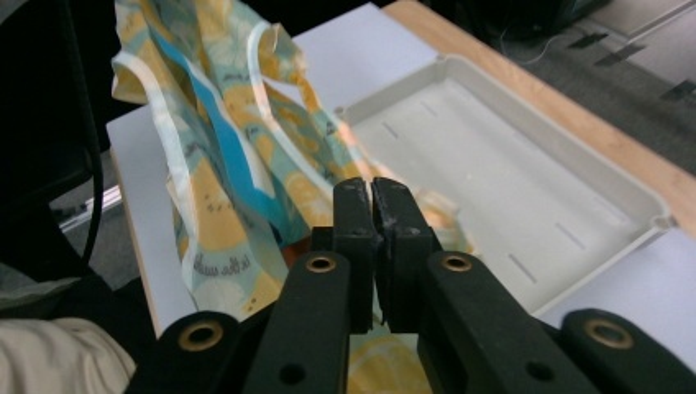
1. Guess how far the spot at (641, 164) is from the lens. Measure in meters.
approx. 0.418 m
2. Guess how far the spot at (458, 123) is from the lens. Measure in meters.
approx. 0.463 m
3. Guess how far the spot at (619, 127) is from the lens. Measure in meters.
approx. 1.270 m
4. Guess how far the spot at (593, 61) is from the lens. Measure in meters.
approx. 1.477 m
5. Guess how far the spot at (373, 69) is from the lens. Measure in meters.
approx. 0.549 m
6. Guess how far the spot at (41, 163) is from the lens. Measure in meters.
approx. 0.459 m
